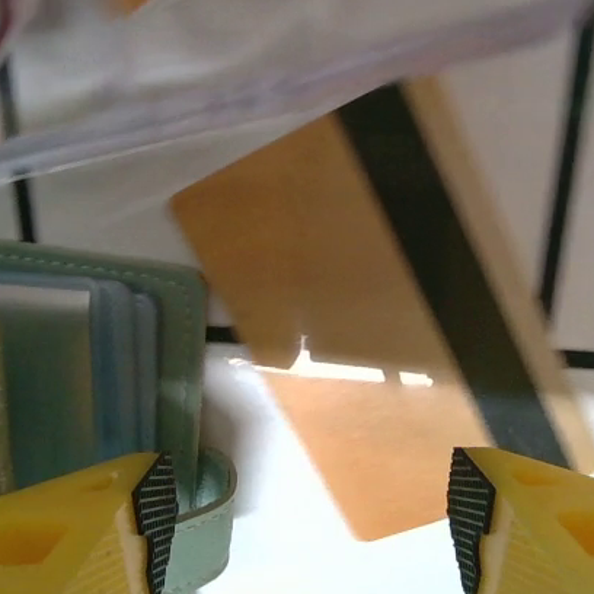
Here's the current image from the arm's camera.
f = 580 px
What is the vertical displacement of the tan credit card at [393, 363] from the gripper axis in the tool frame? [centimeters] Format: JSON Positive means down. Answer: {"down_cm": -0.5}
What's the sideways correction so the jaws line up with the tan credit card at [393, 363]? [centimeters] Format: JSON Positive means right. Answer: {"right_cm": 1.7}
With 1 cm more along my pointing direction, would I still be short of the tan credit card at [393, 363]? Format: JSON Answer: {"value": true}
